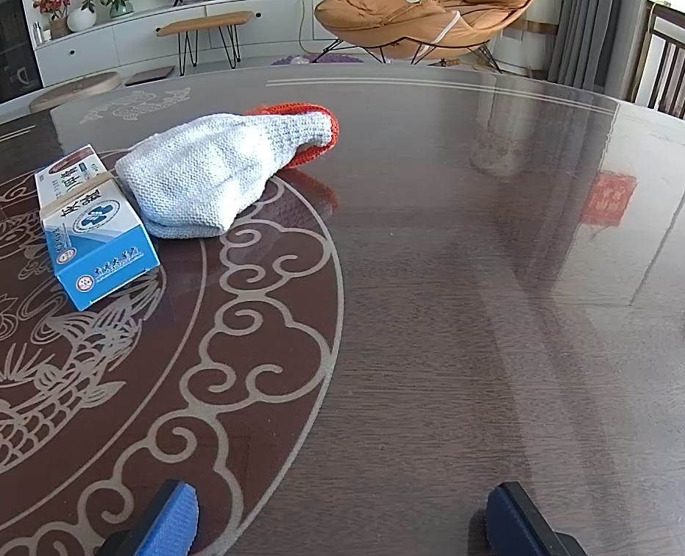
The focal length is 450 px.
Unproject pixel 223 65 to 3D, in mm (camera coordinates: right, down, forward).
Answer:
(-691, -1313, 2455)

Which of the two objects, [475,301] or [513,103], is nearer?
[475,301]

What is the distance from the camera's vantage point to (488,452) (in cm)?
12.5

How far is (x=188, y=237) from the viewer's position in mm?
202

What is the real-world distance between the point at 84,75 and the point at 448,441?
3228 millimetres

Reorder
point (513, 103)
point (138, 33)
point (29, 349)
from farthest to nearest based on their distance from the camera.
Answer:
point (138, 33)
point (513, 103)
point (29, 349)

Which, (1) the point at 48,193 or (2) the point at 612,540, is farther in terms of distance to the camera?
(1) the point at 48,193

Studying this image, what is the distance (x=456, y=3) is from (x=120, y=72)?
202.5 centimetres

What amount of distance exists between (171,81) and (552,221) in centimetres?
40.6

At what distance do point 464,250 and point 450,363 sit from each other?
0.220ft

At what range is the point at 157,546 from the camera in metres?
0.08

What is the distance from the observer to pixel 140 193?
182 mm

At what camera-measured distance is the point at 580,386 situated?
0.14m

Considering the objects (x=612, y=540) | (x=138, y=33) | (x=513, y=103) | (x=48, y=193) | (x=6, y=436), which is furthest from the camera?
(x=138, y=33)

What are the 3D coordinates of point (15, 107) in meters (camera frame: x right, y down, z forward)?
(-2.206, -1.326, 2.386)

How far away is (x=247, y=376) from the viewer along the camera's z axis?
5.77 inches

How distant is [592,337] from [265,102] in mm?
300

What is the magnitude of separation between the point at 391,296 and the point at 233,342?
0.206 ft

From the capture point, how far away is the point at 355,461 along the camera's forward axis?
0.12m

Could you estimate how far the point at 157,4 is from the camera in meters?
2.38

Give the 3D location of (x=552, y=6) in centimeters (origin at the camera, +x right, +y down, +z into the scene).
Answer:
(119.0, -165.2, 208.7)

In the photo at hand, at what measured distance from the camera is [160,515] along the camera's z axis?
85 mm
